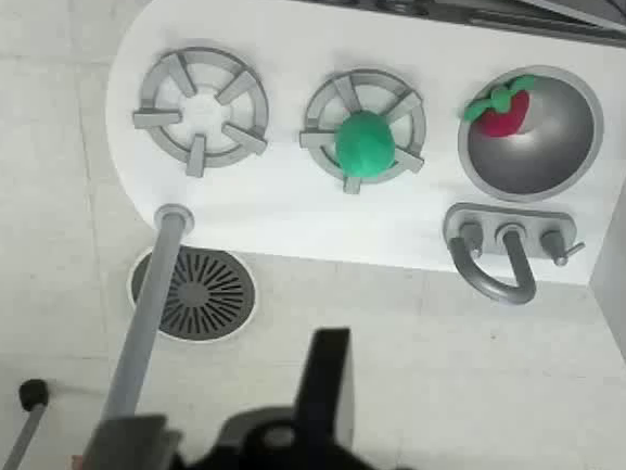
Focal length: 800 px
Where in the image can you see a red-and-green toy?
column 505, row 112
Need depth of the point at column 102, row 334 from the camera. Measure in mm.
1647
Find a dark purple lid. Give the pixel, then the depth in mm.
no dark purple lid in view
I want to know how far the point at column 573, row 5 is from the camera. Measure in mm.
888
